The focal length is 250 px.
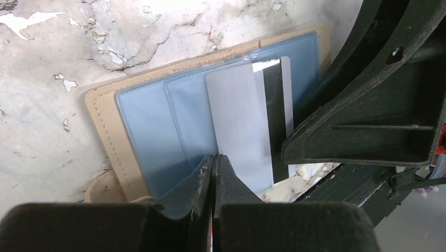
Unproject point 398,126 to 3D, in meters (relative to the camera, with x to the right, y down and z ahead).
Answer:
(0.096, 0.000, 0.134)

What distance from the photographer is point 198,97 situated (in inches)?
5.50

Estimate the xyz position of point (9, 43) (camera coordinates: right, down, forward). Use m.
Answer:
(-0.082, -0.031, 0.097)

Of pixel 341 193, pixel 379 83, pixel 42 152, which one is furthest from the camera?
pixel 341 193

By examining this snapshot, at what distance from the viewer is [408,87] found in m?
0.132

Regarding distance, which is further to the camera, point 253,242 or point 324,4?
point 324,4

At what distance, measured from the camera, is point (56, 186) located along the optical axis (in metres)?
0.116

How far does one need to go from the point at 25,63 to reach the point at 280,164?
0.149 metres

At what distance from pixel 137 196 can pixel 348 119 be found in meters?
0.125

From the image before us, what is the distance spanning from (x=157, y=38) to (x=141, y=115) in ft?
0.126

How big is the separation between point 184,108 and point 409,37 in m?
0.114

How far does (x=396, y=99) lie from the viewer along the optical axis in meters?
0.136

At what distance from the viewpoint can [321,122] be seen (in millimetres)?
143

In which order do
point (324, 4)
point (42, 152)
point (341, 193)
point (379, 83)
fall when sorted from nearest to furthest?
point (42, 152) < point (379, 83) < point (324, 4) < point (341, 193)

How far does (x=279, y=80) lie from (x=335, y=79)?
0.113 feet

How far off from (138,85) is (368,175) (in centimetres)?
26.0

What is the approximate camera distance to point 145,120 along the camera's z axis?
127mm

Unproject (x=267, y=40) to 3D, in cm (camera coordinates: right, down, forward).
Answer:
(2.8, -5.4, 15.9)

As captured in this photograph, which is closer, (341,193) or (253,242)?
(253,242)

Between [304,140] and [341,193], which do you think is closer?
[304,140]

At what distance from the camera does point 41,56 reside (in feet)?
0.338

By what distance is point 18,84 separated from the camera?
0.332 ft

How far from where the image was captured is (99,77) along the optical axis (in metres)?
0.115
